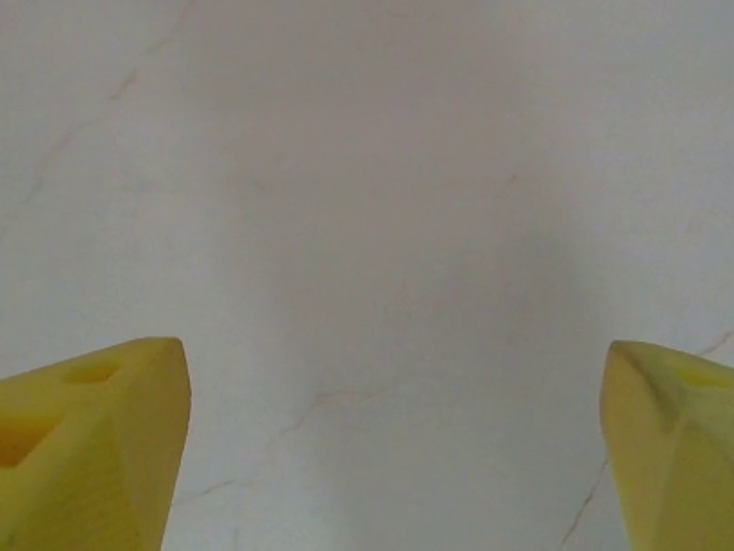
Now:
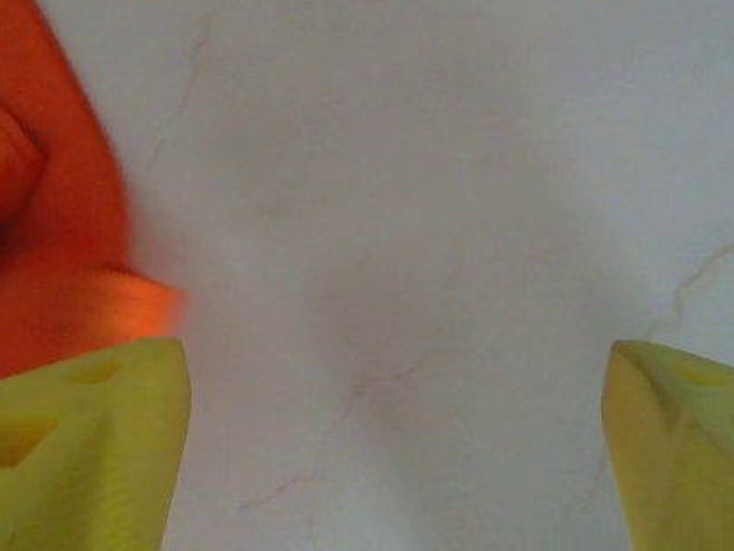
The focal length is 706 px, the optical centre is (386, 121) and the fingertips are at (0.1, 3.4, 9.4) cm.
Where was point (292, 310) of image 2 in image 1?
[255, 298]
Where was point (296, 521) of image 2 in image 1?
[220, 528]
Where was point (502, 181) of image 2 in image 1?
[520, 202]
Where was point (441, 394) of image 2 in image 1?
[413, 416]
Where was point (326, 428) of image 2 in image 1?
[273, 434]
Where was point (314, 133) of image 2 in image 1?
[317, 105]
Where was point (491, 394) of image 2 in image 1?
[469, 424]
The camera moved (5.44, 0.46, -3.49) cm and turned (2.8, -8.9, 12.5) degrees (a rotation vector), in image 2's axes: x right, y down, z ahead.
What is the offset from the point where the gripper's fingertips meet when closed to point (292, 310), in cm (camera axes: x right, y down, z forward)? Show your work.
In image 1: (255, 298)
Lens distortion: small
With the camera's turn undone = (255, 298) rotated by (-2.8, 8.9, -12.5) degrees = (409, 345)
Shift in x = 409 - 292 = 117 px
Pixels from centre = 409 - 386 = 23 px
Depth = (focal length * move right - pixels from centre * move ahead) / shift = (706 * 5.44 - 23 * (-3.49)) / 117 = (3840.64 - (-80.27)) / 117 = 3920.91 / 117 = 33.5 cm
Right of the camera = (x - centre x) * depth / focal length = (292 - 386) * 33.5 / 706 = -4.5 cm
Down from the camera = (y - centre y) * depth / focal length = (310 - 121) * 33.5 / 706 = 9.0 cm
Offset = (right, down, depth) - fingertips = (-4.5, 9.0, 33.5) - (0.1, 3.4, 9.4) = (-4.6, 5.6, 24.1) cm
Between the fingers? no
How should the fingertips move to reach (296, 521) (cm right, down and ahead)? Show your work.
In image 1: (220, 528)
Lens distortion: small
With the camera's turn undone = (220, 528) rotated by (-2.8, 8.9, -12.5) degrees = (425, 584)
Shift in x = 425 - 296 = 129 px
Pixels from centre = 425 - 386 = 39 px
Depth = (focal length * move right - pixels from centre * move ahead) / shift = (706 * 5.44 - 39 * (-3.49)) / 129 = (3840.64 - (-136.11)) / 129 = 3976.75 / 129 = 30.8 cm
Right of the camera ≈ -4.0 cm
Down from the camera ≈ 17.6 cm
Offset = (right, down, depth) - fingertips = (-4.0, 17.6, 30.8) - (0.1, 3.4, 9.4) = (-4.1, 14.2, 21.4) cm
Between the fingers? no
